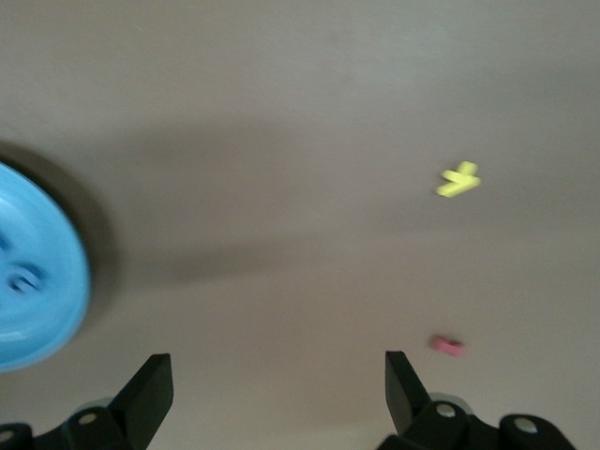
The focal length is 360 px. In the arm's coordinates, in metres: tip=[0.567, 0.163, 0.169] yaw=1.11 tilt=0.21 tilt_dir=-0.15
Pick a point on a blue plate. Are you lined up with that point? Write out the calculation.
Blue plate: pixel (44, 269)
Going straight down, the gripper lands at: (275, 232)
Gap right in the image ≈ -0.204 m
Gap up in the image ≈ -0.024 m
Image right, in the arm's axes = (cos(yaw), sin(yaw)) = (cos(1.11), sin(1.11)) = (0.445, 0.896)
Image up, in the arm's axes = (-sin(yaw), cos(yaw)) = (-0.896, 0.445)
Move = gap right × image right + gap up × image up = -0.204 × (0.445, 0.896) + (-0.024) × (-0.896, 0.445) = (-0.069, -0.193) m
Target = tip + move = (0.567, 0.163) + (-0.069, -0.193) = (0.498, -0.030) m
Length of the move = √((-0.069)² + (-0.193)²) = 0.205 m
Lined up (within 0.02 m)? 0.205 ≥ 0.02, so no
